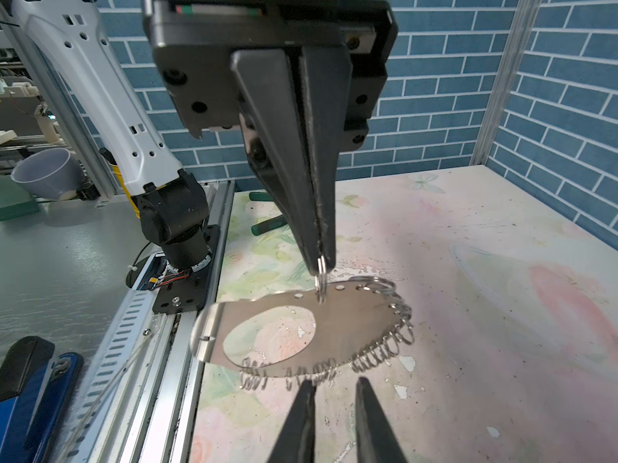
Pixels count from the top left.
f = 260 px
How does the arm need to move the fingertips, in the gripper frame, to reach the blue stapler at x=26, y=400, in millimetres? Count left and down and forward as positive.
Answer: 302, 159, 100
